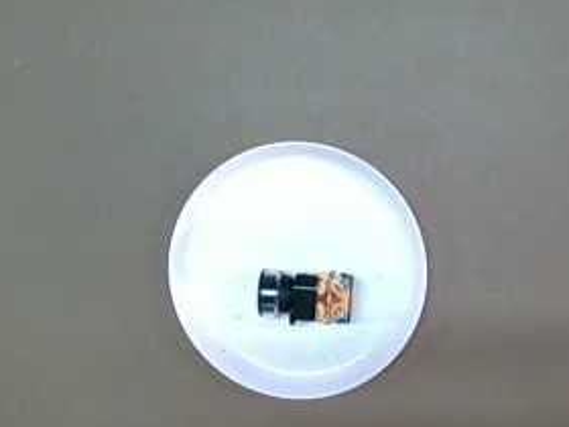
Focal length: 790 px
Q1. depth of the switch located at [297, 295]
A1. Depth: 0.559 m.

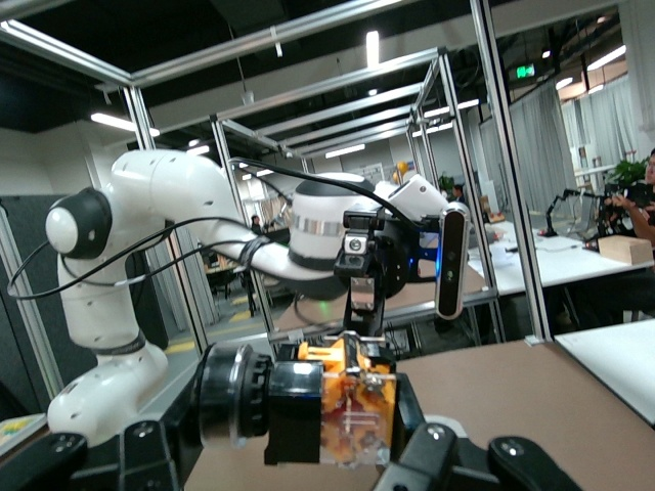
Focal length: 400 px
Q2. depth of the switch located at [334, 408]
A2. Depth: 0.127 m.

